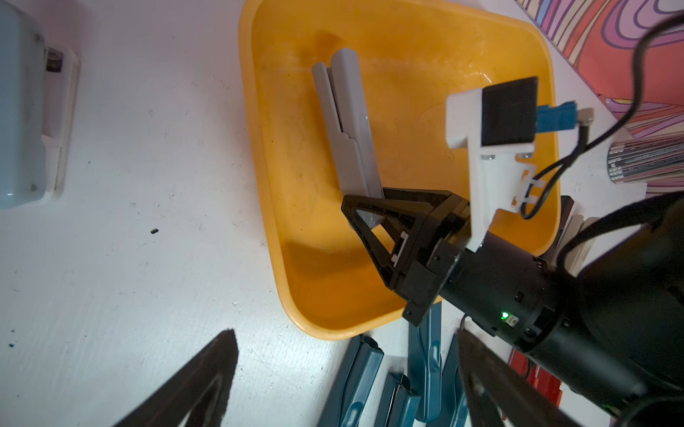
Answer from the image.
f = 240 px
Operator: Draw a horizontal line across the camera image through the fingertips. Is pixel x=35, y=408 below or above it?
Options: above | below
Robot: below
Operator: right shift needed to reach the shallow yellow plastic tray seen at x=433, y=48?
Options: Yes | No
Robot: Yes
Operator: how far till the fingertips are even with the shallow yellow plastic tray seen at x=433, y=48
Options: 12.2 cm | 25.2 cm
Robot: 25.2 cm
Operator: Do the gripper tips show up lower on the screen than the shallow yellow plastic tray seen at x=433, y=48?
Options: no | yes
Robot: yes
